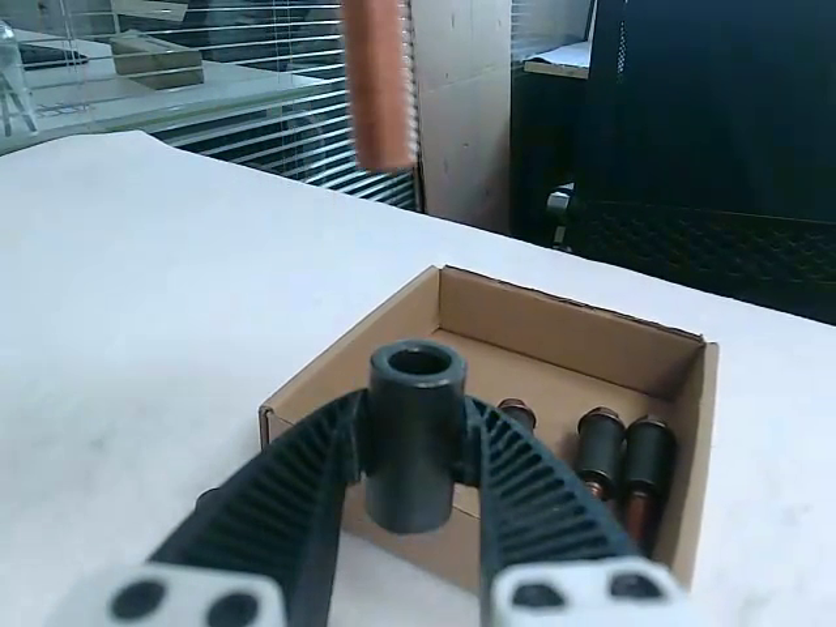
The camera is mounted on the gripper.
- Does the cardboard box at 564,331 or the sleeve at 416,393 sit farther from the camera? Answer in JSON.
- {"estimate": "cardboard box"}
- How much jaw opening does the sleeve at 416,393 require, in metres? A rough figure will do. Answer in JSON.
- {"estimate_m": 0.02}
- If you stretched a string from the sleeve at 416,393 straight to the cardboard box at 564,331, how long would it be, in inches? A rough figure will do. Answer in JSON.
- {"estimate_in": 8}
